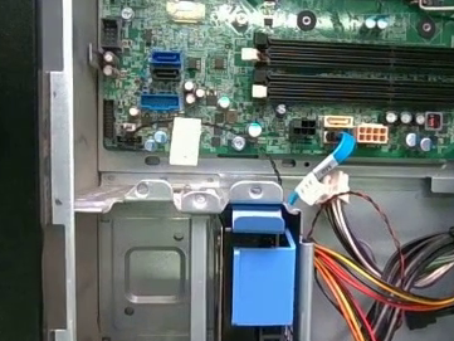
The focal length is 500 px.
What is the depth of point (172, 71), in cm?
28.7
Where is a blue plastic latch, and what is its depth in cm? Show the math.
Location: (262, 300)
Opposite edges: (264, 248), (264, 325)
Span in the image = 325 - 248 = 77 px
Real span ≈ 2.6 cm
Depth = focal length × real span / span in the image = 500 × 2.6 / 77 = 16.9 cm
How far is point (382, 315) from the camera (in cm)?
26.7
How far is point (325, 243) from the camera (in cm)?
31.8
